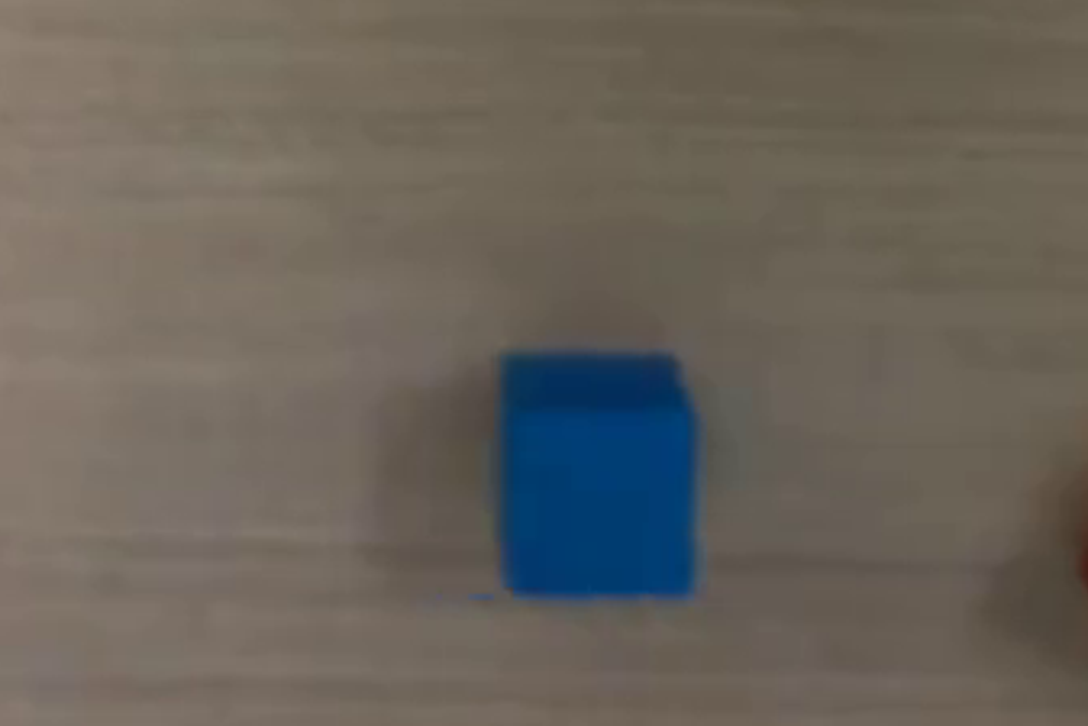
Is the small dark blue cube at pixel (595, 427) more than 0.01 metres in width? Answer yes or no.
Yes
